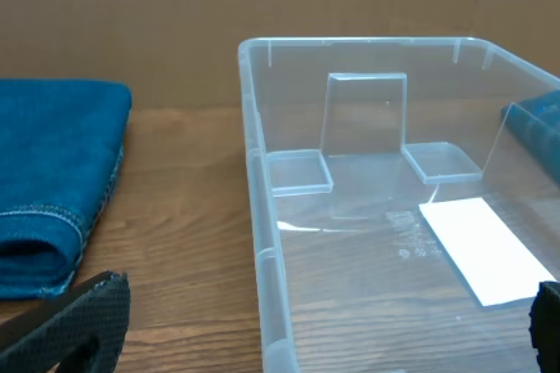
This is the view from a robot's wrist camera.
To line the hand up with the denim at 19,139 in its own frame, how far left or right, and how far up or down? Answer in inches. left 11.3, down 3.5
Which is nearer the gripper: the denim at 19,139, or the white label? white label
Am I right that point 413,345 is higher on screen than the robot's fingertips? no
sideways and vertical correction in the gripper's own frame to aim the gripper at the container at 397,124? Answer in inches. right 3.1, down 4.6
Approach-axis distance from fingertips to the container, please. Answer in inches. 14.9
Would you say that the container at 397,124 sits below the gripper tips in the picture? no
